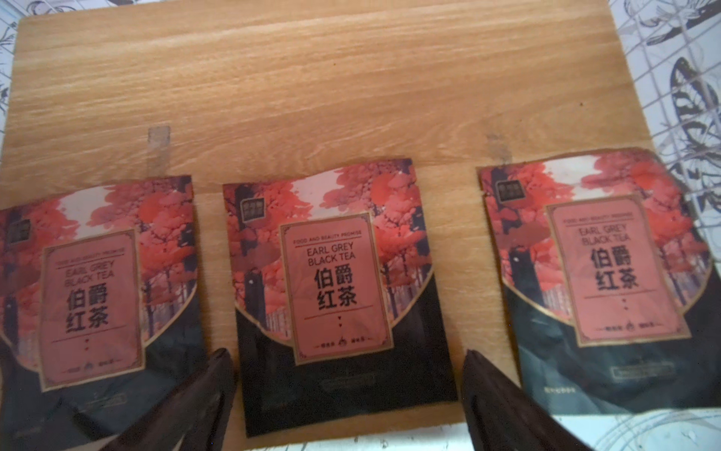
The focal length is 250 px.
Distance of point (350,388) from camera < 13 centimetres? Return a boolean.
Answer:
True
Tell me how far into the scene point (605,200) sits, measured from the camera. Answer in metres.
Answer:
Around 0.099 metres
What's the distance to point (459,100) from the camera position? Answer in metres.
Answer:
Around 0.114 metres
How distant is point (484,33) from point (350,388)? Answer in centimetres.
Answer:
Around 15.7 centimetres
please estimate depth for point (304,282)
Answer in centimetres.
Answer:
Around 9.4 centimetres
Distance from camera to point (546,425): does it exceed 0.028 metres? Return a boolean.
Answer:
True
